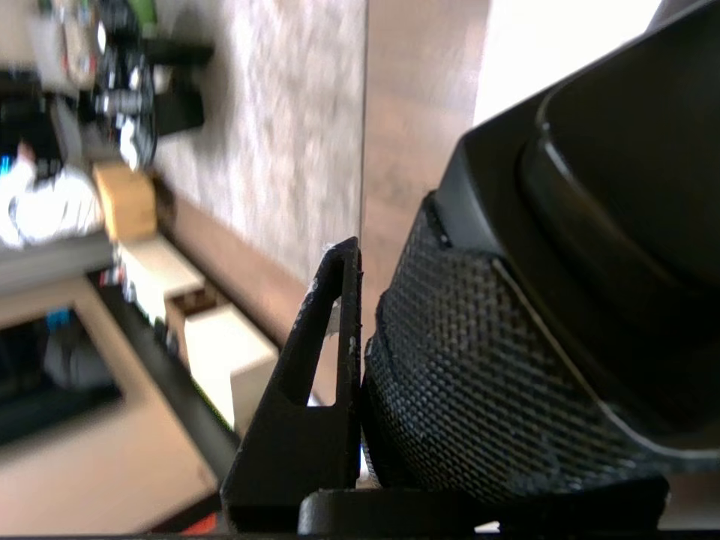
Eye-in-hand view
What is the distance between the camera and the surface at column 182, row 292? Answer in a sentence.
It's about 3.35 meters away.
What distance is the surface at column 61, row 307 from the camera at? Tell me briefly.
3.93 meters from the camera.
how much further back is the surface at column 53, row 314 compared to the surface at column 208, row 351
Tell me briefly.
0.99 meters more distance.
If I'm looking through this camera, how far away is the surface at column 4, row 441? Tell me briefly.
2.79 meters or so.
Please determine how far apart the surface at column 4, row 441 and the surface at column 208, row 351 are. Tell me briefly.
Straight line: 1.28 meters.
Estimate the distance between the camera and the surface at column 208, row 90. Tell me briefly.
Roughly 2.79 meters from the viewpoint.
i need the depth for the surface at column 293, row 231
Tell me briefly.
About 2.50 meters.
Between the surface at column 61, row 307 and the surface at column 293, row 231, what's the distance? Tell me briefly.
Estimated: 2.57 meters.
